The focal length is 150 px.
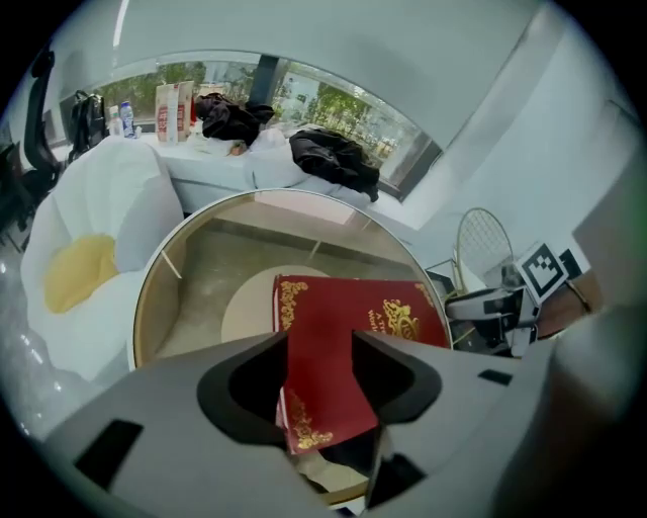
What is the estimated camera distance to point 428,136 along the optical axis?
0.519 meters

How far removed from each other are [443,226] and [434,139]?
46.2 centimetres

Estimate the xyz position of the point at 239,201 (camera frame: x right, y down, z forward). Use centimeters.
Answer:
(-17.3, -11.8, 28.3)

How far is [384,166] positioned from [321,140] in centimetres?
74.2

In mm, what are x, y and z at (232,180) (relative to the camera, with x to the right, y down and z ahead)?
(-341, -296, 490)

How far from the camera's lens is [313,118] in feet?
2.318

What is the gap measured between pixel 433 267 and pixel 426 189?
2.051 feet

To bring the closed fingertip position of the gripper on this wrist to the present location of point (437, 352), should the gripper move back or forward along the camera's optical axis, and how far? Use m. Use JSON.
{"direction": "back", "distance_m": 0.046}

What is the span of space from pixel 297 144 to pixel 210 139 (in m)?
0.332

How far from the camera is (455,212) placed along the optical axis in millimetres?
641

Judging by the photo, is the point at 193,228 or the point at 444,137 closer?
the point at 193,228

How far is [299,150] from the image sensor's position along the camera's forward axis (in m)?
0.448

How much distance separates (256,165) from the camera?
1.300 feet

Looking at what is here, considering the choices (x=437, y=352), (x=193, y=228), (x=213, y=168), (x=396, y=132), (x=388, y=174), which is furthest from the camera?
(x=388, y=174)

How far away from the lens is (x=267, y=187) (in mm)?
421

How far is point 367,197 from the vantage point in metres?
0.613

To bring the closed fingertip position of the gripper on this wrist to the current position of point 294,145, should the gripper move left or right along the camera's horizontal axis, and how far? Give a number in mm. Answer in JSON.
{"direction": "left", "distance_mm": 106}

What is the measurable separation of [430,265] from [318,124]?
122.9 cm

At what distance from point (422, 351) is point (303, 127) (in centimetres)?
95.5

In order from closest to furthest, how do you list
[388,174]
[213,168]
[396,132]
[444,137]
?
1. [213,168]
2. [444,137]
3. [396,132]
4. [388,174]

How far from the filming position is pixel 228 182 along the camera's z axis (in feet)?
1.623

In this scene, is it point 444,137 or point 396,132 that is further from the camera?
point 396,132

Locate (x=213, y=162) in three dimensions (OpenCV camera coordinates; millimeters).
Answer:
(-390, -347, 425)

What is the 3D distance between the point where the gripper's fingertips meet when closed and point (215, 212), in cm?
28.5

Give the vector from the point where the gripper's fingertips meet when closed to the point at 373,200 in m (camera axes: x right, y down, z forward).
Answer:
(0.232, -0.326, 0.559)

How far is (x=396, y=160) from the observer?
924mm

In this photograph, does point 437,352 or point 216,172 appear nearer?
point 437,352
